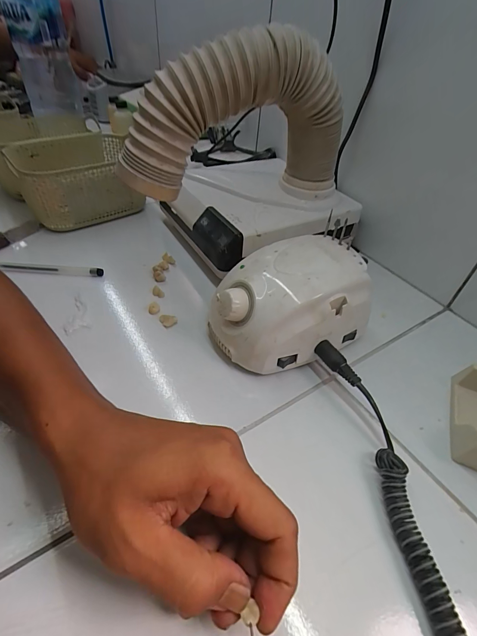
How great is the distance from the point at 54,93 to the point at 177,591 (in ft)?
2.51

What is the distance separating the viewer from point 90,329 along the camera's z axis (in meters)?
0.32

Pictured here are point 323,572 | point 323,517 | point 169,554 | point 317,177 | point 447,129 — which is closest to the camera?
point 169,554

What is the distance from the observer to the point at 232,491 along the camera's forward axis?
0.522 ft

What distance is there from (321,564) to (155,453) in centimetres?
13.0

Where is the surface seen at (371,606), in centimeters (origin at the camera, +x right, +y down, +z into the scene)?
(7.6, 16.6, 18.5)

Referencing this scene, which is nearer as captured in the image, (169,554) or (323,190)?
(169,554)

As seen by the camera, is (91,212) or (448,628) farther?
(91,212)

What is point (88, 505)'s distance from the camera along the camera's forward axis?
155 millimetres

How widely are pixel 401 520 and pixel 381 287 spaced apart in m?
0.26

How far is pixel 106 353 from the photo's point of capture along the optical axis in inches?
13.16

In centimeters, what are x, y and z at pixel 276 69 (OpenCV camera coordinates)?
(3.1, -20.4, 26.4)

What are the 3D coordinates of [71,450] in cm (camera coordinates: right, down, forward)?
(-9.0, 7.1, 17.3)

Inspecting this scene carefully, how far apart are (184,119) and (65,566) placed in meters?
0.34

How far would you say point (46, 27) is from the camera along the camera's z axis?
0.56 m

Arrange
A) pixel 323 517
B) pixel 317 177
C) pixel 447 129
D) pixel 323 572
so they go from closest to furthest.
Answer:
pixel 323 572, pixel 323 517, pixel 317 177, pixel 447 129

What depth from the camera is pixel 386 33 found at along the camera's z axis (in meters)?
0.32

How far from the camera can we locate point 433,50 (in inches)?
13.48

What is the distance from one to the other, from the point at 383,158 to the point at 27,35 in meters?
0.62

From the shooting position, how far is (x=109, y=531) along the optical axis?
0.15 metres

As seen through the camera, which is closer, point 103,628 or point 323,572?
point 103,628

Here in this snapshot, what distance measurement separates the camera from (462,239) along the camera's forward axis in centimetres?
54.9

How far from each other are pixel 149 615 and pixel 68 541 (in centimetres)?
6.3
